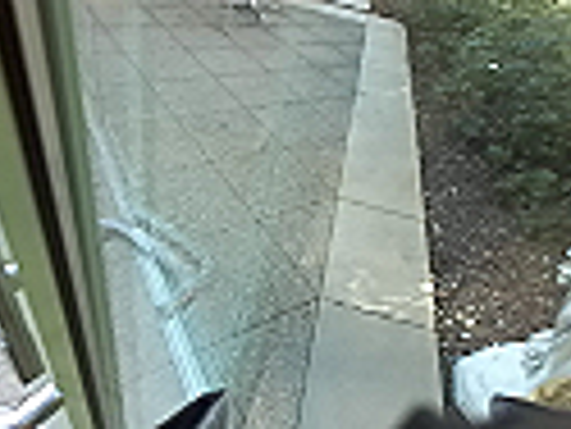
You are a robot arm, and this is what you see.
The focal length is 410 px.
Query: Do you think the soil bed at (495, 276) or pixel (331, 394) is closer to the camera?
Result: pixel (331, 394)
